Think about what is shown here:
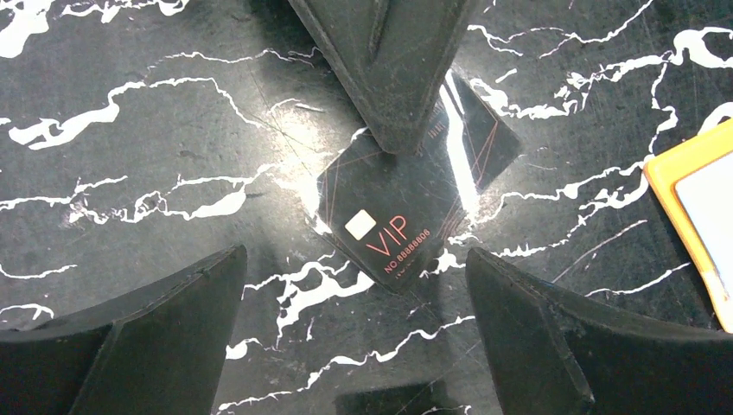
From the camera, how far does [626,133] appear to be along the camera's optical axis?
179 millimetres

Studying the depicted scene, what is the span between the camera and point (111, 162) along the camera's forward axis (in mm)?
176

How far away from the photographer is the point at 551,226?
7.05 inches

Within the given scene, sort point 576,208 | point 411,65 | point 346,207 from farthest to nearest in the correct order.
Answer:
point 576,208 > point 346,207 > point 411,65

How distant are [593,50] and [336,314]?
17.7 cm

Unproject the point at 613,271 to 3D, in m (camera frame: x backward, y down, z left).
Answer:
(-0.180, 0.030, -0.123)

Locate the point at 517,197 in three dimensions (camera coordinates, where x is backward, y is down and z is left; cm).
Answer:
(-17.9, -0.6, -7.6)

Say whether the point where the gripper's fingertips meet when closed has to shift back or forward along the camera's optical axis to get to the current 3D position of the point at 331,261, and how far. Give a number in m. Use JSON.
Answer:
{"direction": "forward", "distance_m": 0.029}

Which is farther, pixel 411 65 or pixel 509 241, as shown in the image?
pixel 509 241

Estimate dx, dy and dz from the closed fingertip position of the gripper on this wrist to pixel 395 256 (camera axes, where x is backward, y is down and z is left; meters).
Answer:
(-0.011, 0.002, -0.018)

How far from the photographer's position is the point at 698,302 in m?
0.180

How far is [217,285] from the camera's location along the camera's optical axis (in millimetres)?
121

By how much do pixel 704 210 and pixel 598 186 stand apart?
47 millimetres

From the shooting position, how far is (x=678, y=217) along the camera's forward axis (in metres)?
0.174

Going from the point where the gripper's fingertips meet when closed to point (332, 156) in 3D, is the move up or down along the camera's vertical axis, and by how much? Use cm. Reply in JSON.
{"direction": "up", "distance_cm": 4.3}

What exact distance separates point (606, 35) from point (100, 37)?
24.3cm

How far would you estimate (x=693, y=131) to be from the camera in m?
0.179

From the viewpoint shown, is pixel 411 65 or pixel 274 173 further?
pixel 274 173

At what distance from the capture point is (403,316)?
17.9 centimetres

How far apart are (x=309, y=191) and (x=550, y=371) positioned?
0.124 metres

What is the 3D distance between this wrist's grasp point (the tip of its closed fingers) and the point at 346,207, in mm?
22

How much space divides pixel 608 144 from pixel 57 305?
0.276 meters

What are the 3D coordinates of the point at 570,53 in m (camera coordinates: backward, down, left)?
(-0.179, -0.076, -0.102)

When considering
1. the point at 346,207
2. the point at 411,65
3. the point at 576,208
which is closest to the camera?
the point at 411,65

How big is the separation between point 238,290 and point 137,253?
0.232ft

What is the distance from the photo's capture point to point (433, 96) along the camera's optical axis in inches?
4.55
